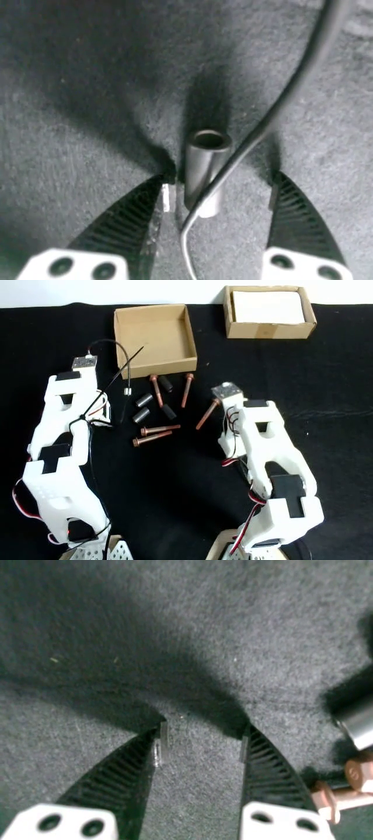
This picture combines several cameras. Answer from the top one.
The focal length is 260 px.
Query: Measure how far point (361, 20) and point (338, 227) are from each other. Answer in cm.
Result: 11.7 centimeters
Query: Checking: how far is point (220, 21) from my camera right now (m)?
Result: 0.110 meters
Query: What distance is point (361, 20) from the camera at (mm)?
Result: 105 millimeters
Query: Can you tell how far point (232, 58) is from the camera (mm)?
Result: 117 millimeters
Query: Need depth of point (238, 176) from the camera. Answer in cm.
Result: 14.6 centimeters
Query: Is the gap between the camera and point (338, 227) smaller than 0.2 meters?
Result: yes
